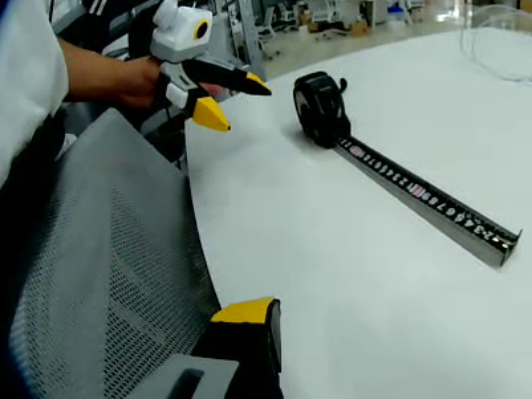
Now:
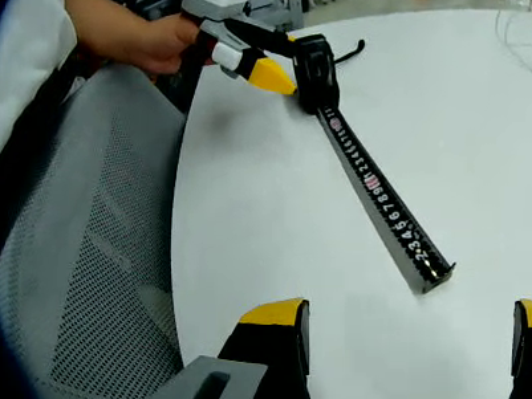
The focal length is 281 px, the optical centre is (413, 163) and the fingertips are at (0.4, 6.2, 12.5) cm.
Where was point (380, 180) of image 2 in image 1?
[424, 187]
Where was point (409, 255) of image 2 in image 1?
[480, 237]
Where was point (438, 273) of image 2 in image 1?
[508, 244]
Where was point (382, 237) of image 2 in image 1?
[446, 233]
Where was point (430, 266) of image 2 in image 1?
[500, 240]
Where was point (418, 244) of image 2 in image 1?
[482, 228]
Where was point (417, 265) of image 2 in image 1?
[490, 243]
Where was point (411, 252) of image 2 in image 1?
[480, 235]
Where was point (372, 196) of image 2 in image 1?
[423, 202]
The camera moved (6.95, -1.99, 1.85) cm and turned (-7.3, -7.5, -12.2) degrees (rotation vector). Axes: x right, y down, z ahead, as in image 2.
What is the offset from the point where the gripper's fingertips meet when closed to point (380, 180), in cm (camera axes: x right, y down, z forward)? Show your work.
Match in image 1: (424, 187)
Lens distortion: small
Corrected for the turn = (424, 187) rotated by (7.3, 7.5, 12.2) degrees = (459, 157)
Parallax in x = 459 - 380 = 79 px
Pixels from centre = 459 - 413 = 46 px
Depth = (focal length * move right - pixels from centre * move ahead) / parallax = (281 * 6.95 - 46 * 1.85) / 79 = (1952.95 - 85.1) / 79 = 1867.85 / 79 = 23.6 cm
Right of the camera = (x - centre x) * depth / focal length = (380 - 413) * 23.6 / 281 = -2.8 cm
Down from the camera = (y - centre y) * depth / focal length = (180 - 163) * 23.6 / 281 = 1.4 cm
From the fingertips = (right, down, depth) - fingertips = (-2.8, 1.4, 23.6) - (0.4, 6.2, 12.5) = (-3.2, -4.8, 11.1) cm
Would the fingertips close on that exact spot? no
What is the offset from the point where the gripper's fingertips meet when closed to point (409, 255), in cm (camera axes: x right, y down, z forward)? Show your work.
Match in image 1: (480, 237)
Lens distortion: small
Corrected for the turn = (480, 237) rotated by (7.3, 7.5, 12.2) degrees = (504, 218)
Parallax in x = 504 - 409 = 95 px
Pixels from centre = 504 - 413 = 91 px
Depth = (focal length * move right - pixels from centre * move ahead) / parallax = (281 * 6.95 - 91 * 1.85) / 95 = (1952.95 - 168.35) / 95 = 1784.6 / 95 = 18.8 cm
Right of the camera ~ -0.3 cm
Down from the camera ~ 6.4 cm
From the fingertips = (right, down, depth) - fingertips = (-0.3, 6.4, 18.8) - (0.4, 6.2, 12.5) = (-0.7, 0.2, 6.3) cm
Would the fingertips close on that exact spot? no
